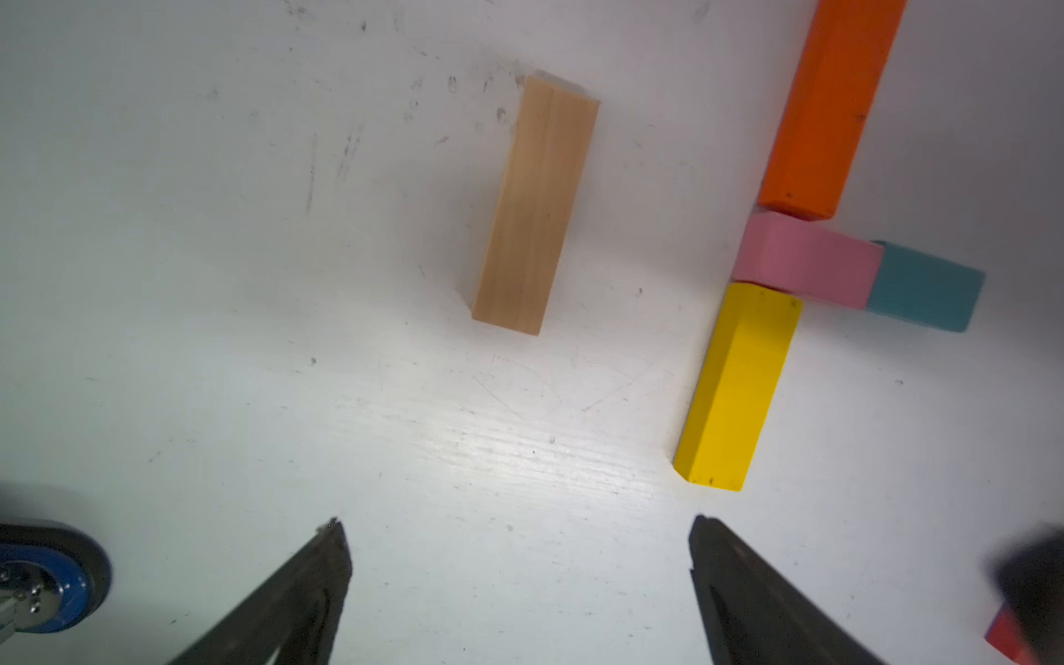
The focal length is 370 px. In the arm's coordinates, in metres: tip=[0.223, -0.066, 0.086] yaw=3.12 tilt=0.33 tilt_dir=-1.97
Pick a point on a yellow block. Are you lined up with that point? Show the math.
Yellow block: pixel (759, 312)
Going straight down, the gripper lands at: (506, 418)
Gap right in the image ≈ 0.108 m
Gap up in the image ≈ 0.045 m
Image right, in the arm's axes = (cos(yaw), sin(yaw)) = (cos(3.12), sin(3.12)) = (-1.000, 0.022)
Image up, in the arm's axes = (-sin(yaw), cos(yaw)) = (-0.022, -1.000)
Move = gap right · image right + gap up · image up = 0.108 · (-1.000, 0.022) + 0.045 · (-0.022, -1.000) = (-0.109, -0.043) m
Target = tip + move = (0.223, -0.066) + (-0.109, -0.043) = (0.114, -0.109) m
Length of the move = √((-0.109)² + (-0.043)²) = 0.117 m
Lined up (within 0.02 m)? 0.117 ≥ 0.02, so no
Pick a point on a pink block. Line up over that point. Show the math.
Pink block: pixel (796, 257)
Going straight down, the gripper lands at: (506, 418)
Gap right in the image ≈ 0.124 m
Gap up in the image ≈ 0.068 m
Image right, in the arm's axes = (cos(yaw), sin(yaw)) = (cos(3.12), sin(3.12)) = (-1.000, 0.022)
Image up, in the arm's axes = (-sin(yaw), cos(yaw)) = (-0.022, -1.000)
Move = gap right · image right + gap up · image up = 0.124 · (-1.000, 0.022) + 0.068 · (-0.022, -1.000) = (-0.125, -0.065) m
Target = tip + move = (0.223, -0.066) + (-0.125, -0.065) = (0.098, -0.131) m
Length of the move = √((-0.125)² + (-0.065)²) = 0.141 m
Lined up before moving (within 0.02 m)? 0.141 ≥ 0.02, so no
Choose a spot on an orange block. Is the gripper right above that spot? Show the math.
Orange block: pixel (855, 26)
Going straight down, the gripper lands at: (506, 418)
Gap right in the image ≈ 0.138 m
Gap up in the image ≈ 0.152 m
Image right, in the arm's axes = (cos(yaw), sin(yaw)) = (cos(3.12), sin(3.12)) = (-1.000, 0.022)
Image up, in the arm's axes = (-sin(yaw), cos(yaw)) = (-0.022, -1.000)
Move = gap right · image right + gap up · image up = 0.138 · (-1.000, 0.022) + 0.152 · (-0.022, -1.000) = (-0.141, -0.149) m
Target = tip + move = (0.223, -0.066) + (-0.141, -0.149) = (0.082, -0.215) m
Length of the move = √((-0.141)² + (-0.149)²) = 0.205 m
Lined up (within 0.02 m)? 0.205 ≥ 0.02, so no
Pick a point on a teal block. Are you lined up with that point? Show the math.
Teal block: pixel (925, 289)
Going straight down, the gripper lands at: (506, 418)
Gap right in the image ≈ 0.190 m
Gap up in the image ≈ 0.054 m
Image right, in the arm's axes = (cos(yaw), sin(yaw)) = (cos(3.12), sin(3.12)) = (-1.000, 0.022)
Image up, in the arm's axes = (-sin(yaw), cos(yaw)) = (-0.022, -1.000)
Move = gap right · image right + gap up · image up = 0.190 · (-1.000, 0.022) + 0.054 · (-0.022, -1.000) = (-0.191, -0.050) m
Target = tip + move = (0.223, -0.066) + (-0.191, -0.050) = (0.032, -0.116) m
Length of the move = √((-0.191)² + (-0.050)²) = 0.197 m
Lined up (within 0.02 m)? 0.197 ≥ 0.02, so no
